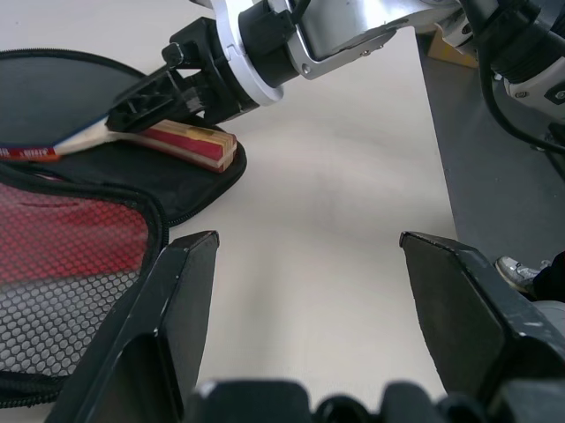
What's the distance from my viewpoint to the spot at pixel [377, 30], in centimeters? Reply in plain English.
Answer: In this image, the depth of the spot at pixel [377, 30] is roughly 19.2 centimeters.
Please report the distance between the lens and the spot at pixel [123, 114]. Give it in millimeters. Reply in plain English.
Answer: The spot at pixel [123, 114] has a depth from the camera of 242 millimeters.
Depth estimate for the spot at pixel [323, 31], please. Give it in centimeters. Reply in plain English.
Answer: The spot at pixel [323, 31] lies at roughly 19.7 centimeters from the camera.
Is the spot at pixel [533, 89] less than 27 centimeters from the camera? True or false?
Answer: true
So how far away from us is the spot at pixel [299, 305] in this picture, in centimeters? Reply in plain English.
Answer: The depth of the spot at pixel [299, 305] is 19.6 centimeters.
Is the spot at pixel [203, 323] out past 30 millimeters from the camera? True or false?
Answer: true
